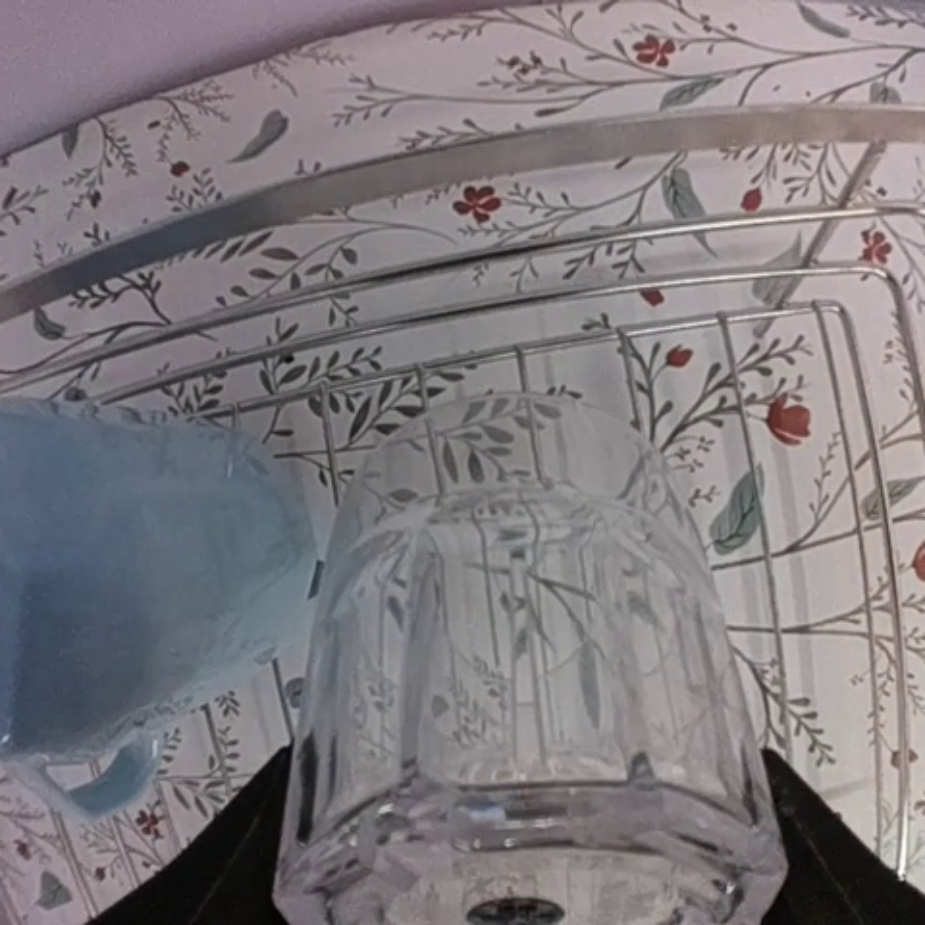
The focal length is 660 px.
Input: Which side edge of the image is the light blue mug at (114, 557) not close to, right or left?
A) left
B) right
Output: B
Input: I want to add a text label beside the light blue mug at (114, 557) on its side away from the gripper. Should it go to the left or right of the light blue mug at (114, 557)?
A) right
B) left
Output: B
